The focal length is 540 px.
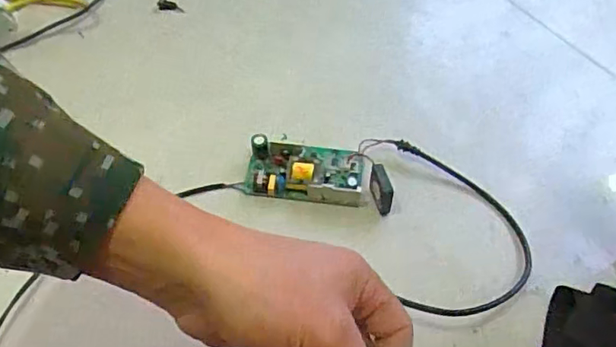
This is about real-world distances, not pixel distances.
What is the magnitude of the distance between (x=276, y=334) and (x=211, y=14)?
607 millimetres

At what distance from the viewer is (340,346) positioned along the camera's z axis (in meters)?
0.248

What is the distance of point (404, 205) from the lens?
22.48 inches

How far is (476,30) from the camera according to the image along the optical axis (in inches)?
29.03

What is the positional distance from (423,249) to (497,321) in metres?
0.097

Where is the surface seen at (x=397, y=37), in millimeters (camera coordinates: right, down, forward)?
(122, -186, 739)

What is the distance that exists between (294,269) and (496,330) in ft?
1.011

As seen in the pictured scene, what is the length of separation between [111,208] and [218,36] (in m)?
0.528

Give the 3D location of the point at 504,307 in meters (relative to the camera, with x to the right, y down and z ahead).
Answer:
(0.184, 0.125, 0.505)

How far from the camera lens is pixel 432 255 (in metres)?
0.546

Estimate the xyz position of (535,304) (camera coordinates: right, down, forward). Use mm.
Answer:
(211, 122, 503)

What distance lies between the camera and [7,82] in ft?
0.790

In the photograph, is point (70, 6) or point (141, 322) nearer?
point (141, 322)

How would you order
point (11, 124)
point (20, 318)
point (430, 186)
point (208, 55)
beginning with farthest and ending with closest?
point (208, 55) > point (430, 186) > point (20, 318) > point (11, 124)

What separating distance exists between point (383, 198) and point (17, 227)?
0.371m

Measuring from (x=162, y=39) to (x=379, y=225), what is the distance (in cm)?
40.7

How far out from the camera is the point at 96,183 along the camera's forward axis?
24.7 centimetres

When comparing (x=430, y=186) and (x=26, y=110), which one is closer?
(x=26, y=110)

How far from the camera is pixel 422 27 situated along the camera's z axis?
74.1cm

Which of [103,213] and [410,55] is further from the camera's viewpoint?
[410,55]

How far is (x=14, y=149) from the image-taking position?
0.235 meters

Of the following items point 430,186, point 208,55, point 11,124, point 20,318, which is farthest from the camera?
point 208,55

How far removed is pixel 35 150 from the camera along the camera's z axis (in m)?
0.239
